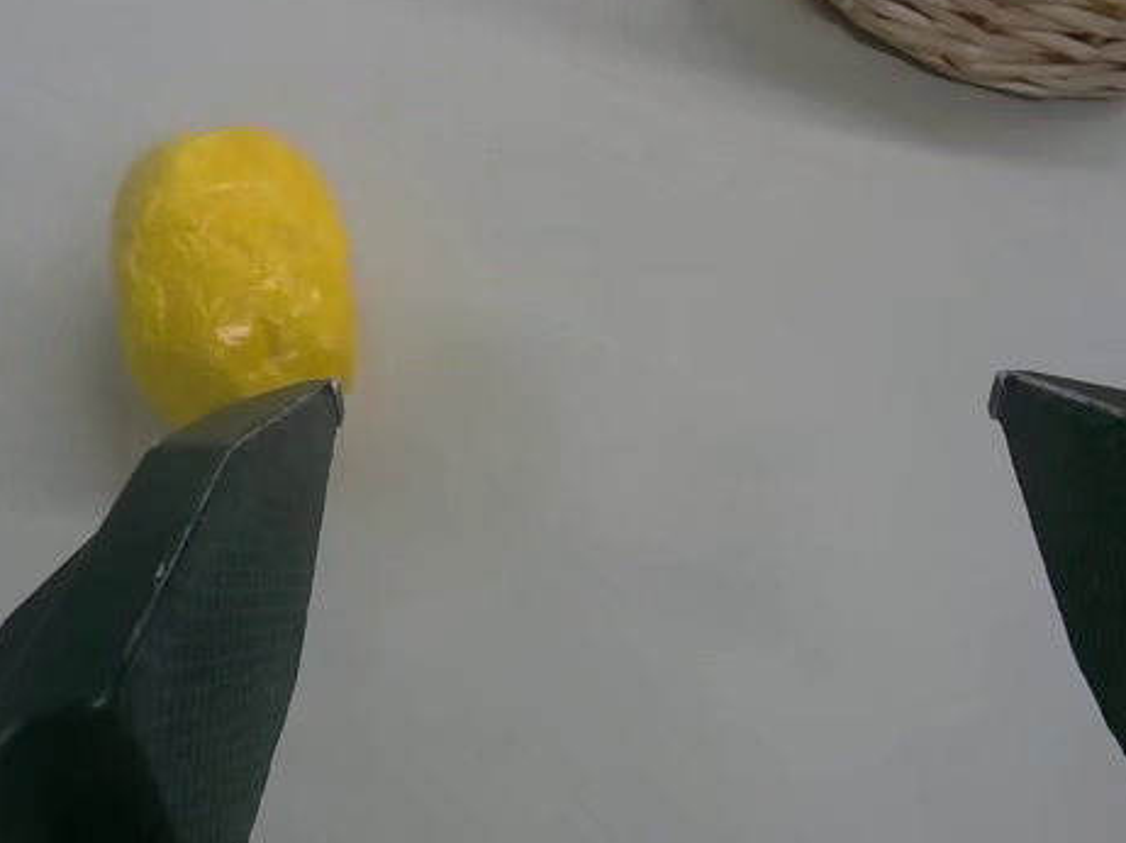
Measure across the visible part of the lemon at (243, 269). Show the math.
Actual size ≈ 4.3 cm
Opposite edges: (117, 291), (346, 253)
Apparent size = sqrt((346 - 117)^2 + (291 - 253)^2) = 232 px
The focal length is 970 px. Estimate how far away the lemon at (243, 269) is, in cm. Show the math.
Distance = focal length * actual size / apparent size = 970 * 4.3 / 232 = 18.0 cm
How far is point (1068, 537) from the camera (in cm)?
8.8
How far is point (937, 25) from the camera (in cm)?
31.8
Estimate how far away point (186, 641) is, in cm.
6.3
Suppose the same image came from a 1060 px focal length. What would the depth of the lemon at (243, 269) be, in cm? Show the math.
Distance = focal length * actual size / apparent size = 1060 * 4.3 / 232 = 19.6 cm
